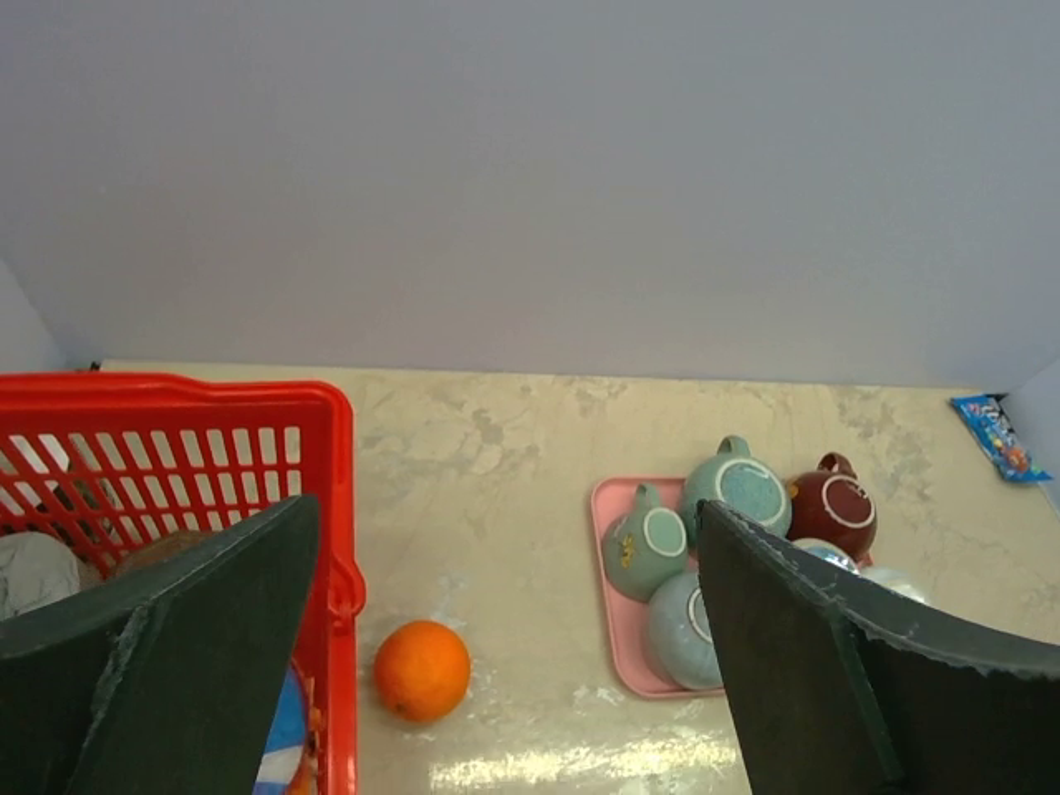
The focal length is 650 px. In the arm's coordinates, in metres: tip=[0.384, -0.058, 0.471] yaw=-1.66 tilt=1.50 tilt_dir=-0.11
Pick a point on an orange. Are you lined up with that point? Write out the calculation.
Orange: at (424, 661)
Going straight down, the gripper lands at: (421, 781)
Offset right in the picture ≈ -0.008 m
Offset up in the picture ≈ 0.071 m
Picture right, in the arm's axes = (cos(yaw), sin(yaw)) = (cos(-1.66), sin(-1.66)) = (-0.089, -0.996)
Picture up, in the arm's axes = (-sin(yaw), cos(yaw)) = (0.996, -0.089)
Move = offset right × picture right + offset up × picture up = -0.008 × (-0.089, -0.996) + 0.071 × (0.996, -0.089) = (0.071, 0.002) m
Target = tip + move = (0.384, -0.058) + (0.071, 0.002) = (0.455, -0.056) m
Length of the move = √(0.071² + 0.002²) = 0.071 m
Lined up (within 0.02 m)? 0.071 ≥ 0.02, so no
